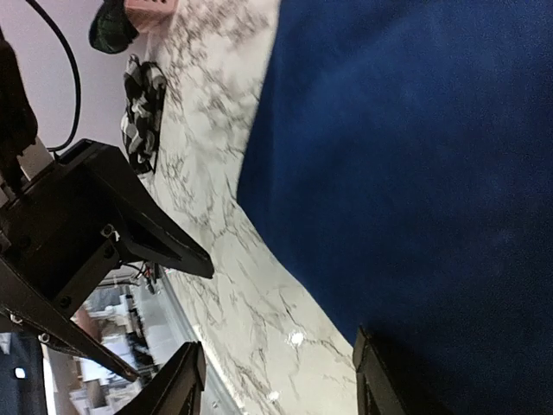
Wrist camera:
[request] Please give distance of point [274, 335] from point [196, 128]. Report lengths in cm. Answer in a sentence.
[reply] It comes to 22.9 cm.
[request] Give the 3D distance separating point [486, 233] and point [408, 292]. Report lengths in cm. Tell me briefly.
[reply] approx 3.9 cm
[request] What's the distance to point [486, 233] from the camera position in cm? Tell me briefly.
[reply] Around 7.8 cm.
[request] I'd like to know the distance between point [493, 258] and point [232, 252]. Report lengths in cm. Tell me briefly.
[reply] Just about 21.8 cm.
[request] Which has the lower depth value, point [274, 335] or point [196, 128]? Tell me briefly.
[reply] Point [274, 335], I think.
